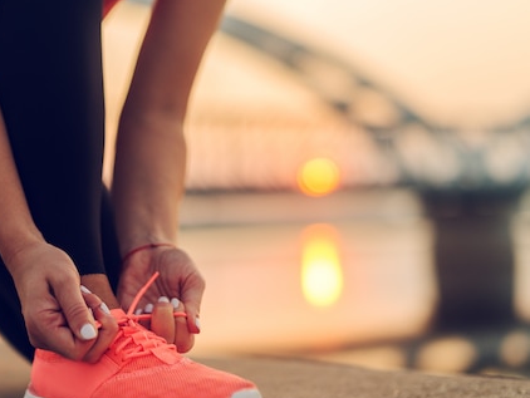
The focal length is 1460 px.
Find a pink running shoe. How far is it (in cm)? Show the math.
Position in the image: (135, 392)
Opposite edges: (29, 389), (260, 397)
Size in pixels = √((260 − 29)² + (397 − 389)²) = 231 px
True size ≈ 23.1 cm
Depth = focal length × true size ÷ size in pixels = 1460 × 23.1 ÷ 231 = 146.0 cm
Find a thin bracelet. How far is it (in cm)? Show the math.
Position in the image: (146, 247)
Opposite edges: (123, 255), (173, 244)
Size in pixels = √((173 − 123)² + (255 − 244)²) = 51 px
True size ≈ 5.9 cm
Depth = focal length × true size ÷ size in pixels = 1460 × 5.9 ÷ 51 = 168.9 cm
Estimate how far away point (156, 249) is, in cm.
166.5
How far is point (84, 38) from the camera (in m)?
1.554
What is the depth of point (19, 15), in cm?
154.0
